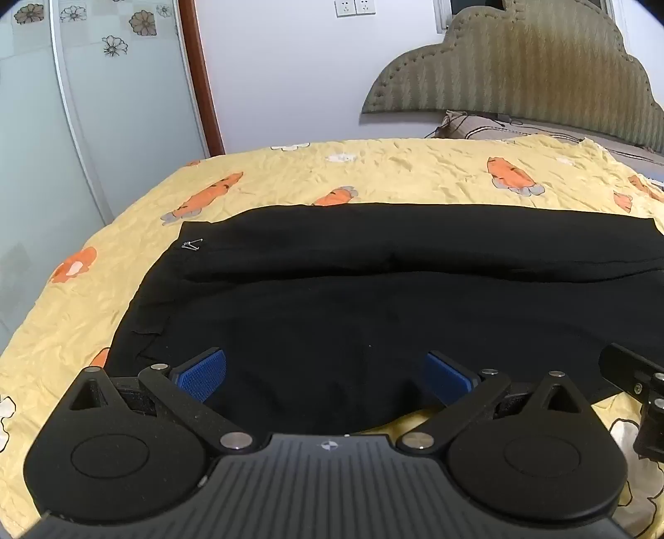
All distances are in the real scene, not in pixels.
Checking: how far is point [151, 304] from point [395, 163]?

About 484 millimeters

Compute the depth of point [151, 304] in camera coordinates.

About 290 millimeters

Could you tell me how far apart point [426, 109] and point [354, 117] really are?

About 332 millimeters

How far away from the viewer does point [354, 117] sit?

About 1285 millimeters

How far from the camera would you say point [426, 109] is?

About 1193 millimeters

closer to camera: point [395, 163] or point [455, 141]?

Point [395, 163]

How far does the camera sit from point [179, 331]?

About 262 millimeters

